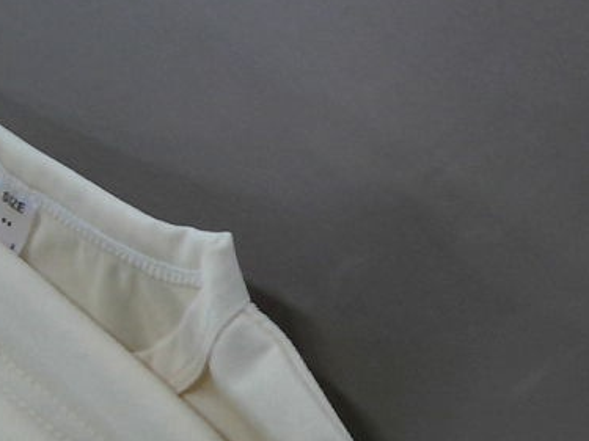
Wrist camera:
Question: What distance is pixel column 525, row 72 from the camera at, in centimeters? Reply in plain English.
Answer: Pixel column 525, row 72 sits 20.6 centimeters from the camera.

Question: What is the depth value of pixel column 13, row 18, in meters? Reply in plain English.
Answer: From where the picture was taken, pixel column 13, row 18 is about 0.249 meters away.

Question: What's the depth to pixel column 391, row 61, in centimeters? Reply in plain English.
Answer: The range from the camera to pixel column 391, row 61 is 21.6 centimeters.

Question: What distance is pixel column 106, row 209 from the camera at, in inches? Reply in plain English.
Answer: The distance between the lens and pixel column 106, row 209 is 8.4 inches.

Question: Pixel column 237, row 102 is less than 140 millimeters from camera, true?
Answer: No

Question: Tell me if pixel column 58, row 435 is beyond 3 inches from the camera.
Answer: Yes

